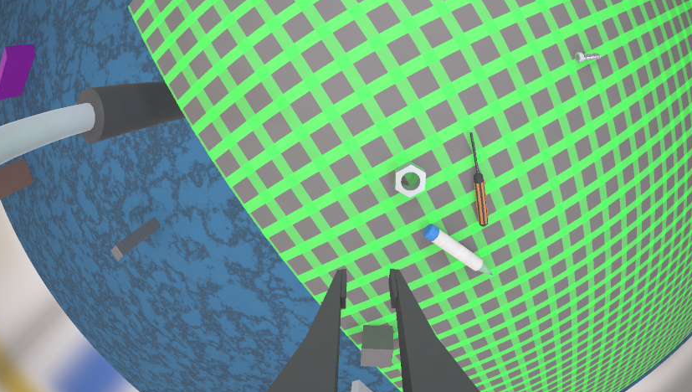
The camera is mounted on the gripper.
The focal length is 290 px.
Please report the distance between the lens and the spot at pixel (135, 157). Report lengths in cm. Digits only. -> 126.9
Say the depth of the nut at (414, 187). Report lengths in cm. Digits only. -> 30.6
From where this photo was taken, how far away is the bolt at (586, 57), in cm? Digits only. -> 22.3
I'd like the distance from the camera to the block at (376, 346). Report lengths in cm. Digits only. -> 35.9
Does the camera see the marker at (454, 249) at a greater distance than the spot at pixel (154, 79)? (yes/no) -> no
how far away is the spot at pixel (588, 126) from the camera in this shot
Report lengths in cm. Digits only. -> 26.1
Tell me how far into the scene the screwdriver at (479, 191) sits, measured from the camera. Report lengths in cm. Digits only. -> 29.7
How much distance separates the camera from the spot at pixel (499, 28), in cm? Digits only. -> 24.0
